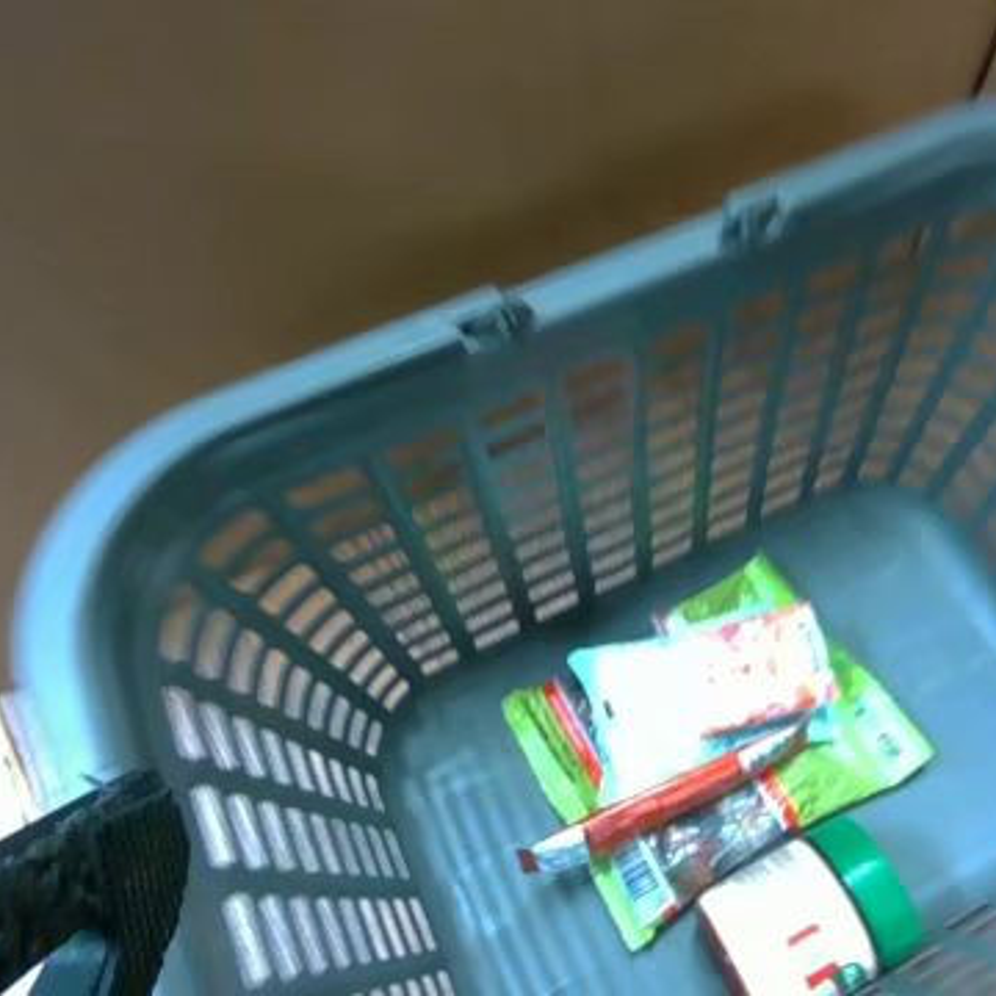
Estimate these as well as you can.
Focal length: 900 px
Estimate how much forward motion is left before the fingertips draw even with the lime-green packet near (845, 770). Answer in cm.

28.5 centimetres

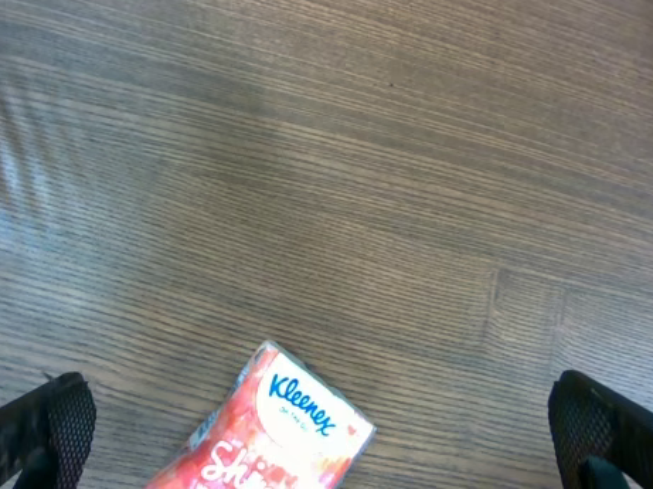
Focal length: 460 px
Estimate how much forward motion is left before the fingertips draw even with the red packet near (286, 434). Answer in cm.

4.3 centimetres

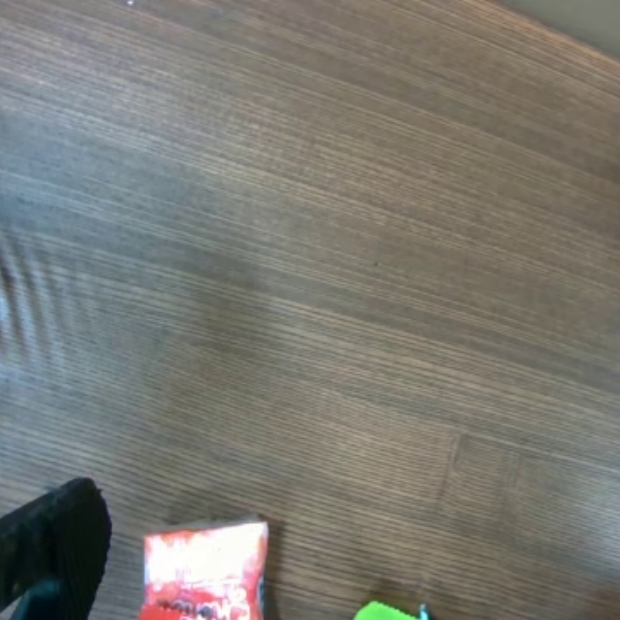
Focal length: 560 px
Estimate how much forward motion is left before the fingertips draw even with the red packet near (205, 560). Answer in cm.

9.5 centimetres

